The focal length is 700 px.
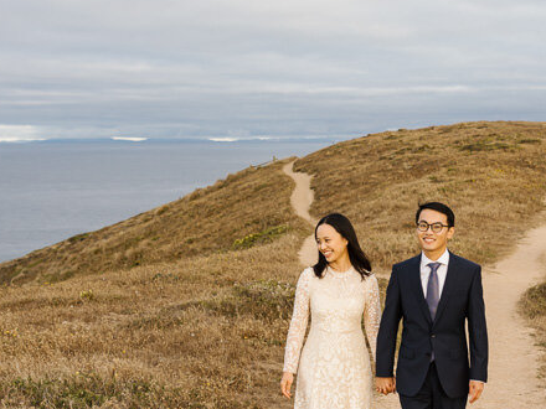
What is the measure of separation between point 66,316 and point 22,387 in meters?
6.47

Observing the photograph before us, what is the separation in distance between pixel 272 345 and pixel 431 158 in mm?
33299

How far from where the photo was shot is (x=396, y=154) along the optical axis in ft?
159

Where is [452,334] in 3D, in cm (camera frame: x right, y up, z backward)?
(158, -114, -600)

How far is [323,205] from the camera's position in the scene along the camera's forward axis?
127ft

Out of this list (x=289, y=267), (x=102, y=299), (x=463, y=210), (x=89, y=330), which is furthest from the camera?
(x=463, y=210)

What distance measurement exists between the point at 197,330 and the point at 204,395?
3.83 meters

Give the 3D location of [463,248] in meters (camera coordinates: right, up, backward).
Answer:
(6.32, -1.47, -22.62)

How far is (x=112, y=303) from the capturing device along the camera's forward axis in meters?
16.9

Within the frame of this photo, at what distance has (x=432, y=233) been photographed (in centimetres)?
582

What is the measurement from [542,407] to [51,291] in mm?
13706

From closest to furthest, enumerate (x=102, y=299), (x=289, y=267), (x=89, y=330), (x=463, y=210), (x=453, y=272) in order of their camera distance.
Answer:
(x=453, y=272), (x=89, y=330), (x=102, y=299), (x=289, y=267), (x=463, y=210)

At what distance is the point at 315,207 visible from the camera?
38.4m

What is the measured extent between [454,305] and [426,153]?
137ft

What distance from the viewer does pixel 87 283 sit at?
2198 cm

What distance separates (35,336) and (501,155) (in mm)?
35669

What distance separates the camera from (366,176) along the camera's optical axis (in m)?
43.3

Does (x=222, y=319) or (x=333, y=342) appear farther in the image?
(x=222, y=319)

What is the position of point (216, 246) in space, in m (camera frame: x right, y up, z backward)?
(-2.74, -2.10, -35.50)

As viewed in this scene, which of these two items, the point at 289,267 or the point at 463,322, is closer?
the point at 463,322

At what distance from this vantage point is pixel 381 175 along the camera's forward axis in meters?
42.6

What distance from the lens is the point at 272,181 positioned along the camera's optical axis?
1938 inches
